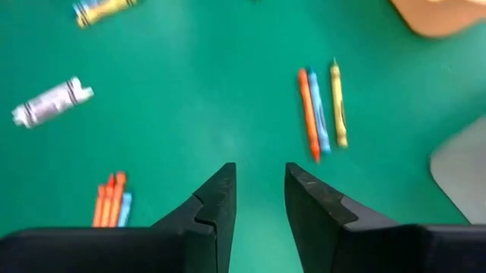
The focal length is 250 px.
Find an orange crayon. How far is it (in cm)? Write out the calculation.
Location: (302, 73)
Edges: (301, 68), (317, 161)
Apparent size = √((317 - 301)² + (161 - 68)²) = 94 px
Actual size ≈ 9.6 cm
Depth = focal length × actual size / apparent size = 250 × 9.6 / 94 = 25.5 cm
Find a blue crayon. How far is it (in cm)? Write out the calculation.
Location: (323, 135)
Edges: (310, 68), (326, 152)
Apparent size = √((326 - 310)² + (152 - 68)²) = 86 px
Actual size ≈ 8.8 cm
Depth = focal length × actual size / apparent size = 250 × 8.8 / 86 = 25.6 cm
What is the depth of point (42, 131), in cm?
29.5
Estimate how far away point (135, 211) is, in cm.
26.8
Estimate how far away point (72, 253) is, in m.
0.03
